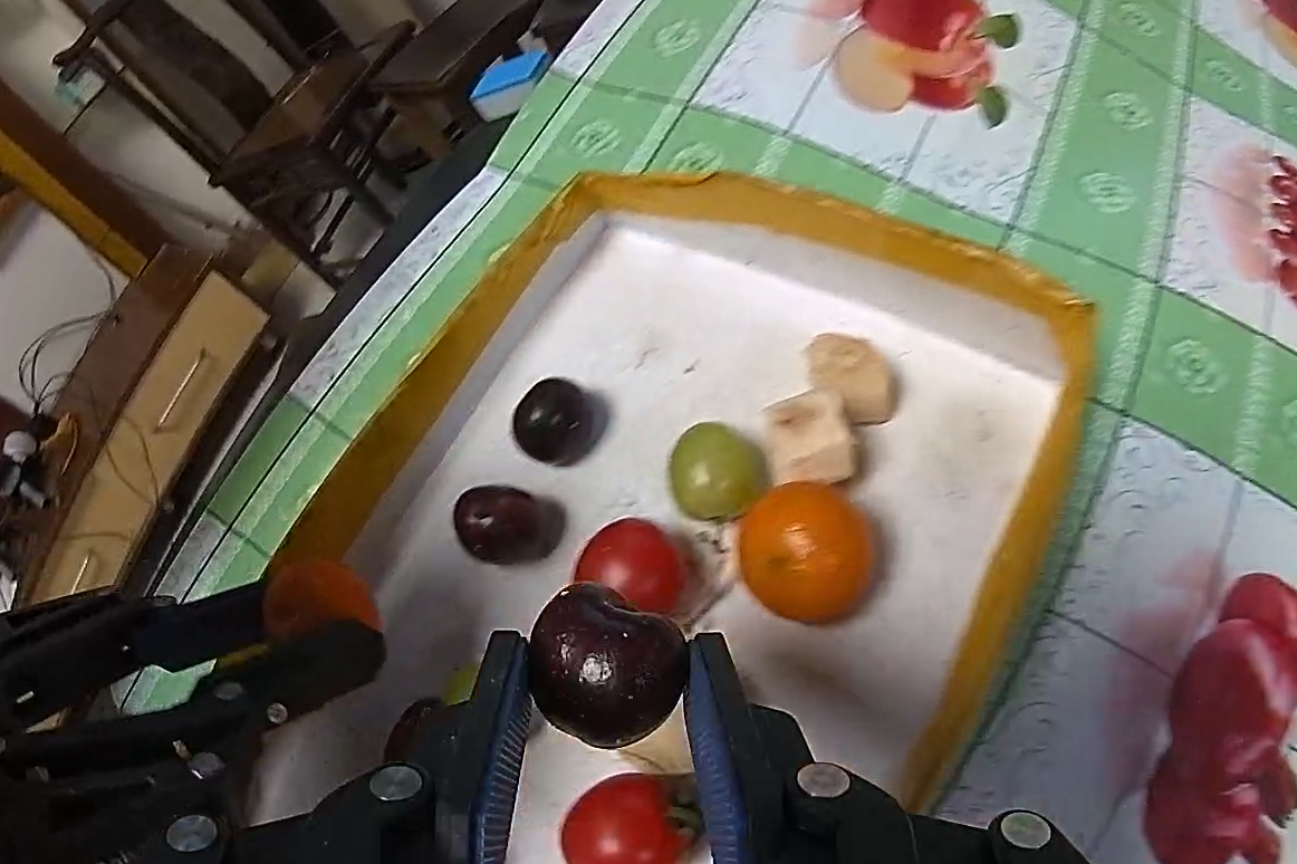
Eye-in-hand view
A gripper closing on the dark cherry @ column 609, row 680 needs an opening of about 2.8 cm.
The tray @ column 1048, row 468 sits 14.0 cm from the camera.
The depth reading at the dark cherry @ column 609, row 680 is 10.9 cm.
